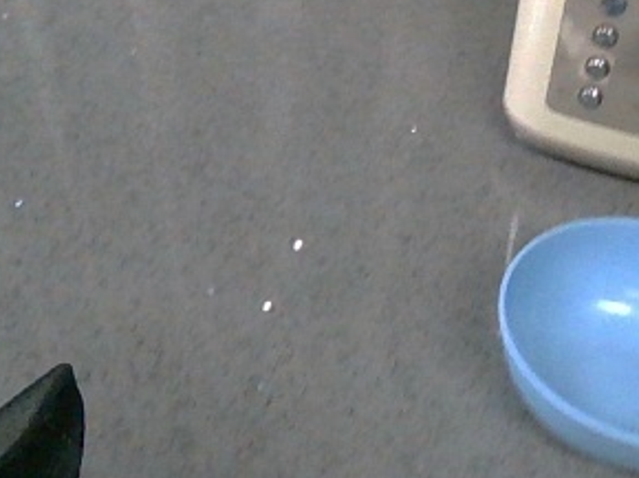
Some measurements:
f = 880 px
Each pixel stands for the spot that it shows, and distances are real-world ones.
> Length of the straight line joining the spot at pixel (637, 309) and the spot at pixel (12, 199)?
0.371 meters
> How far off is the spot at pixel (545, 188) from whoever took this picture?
0.544 meters
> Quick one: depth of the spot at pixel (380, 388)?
0.436 meters
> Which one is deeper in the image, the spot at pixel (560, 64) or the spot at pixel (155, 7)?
the spot at pixel (155, 7)
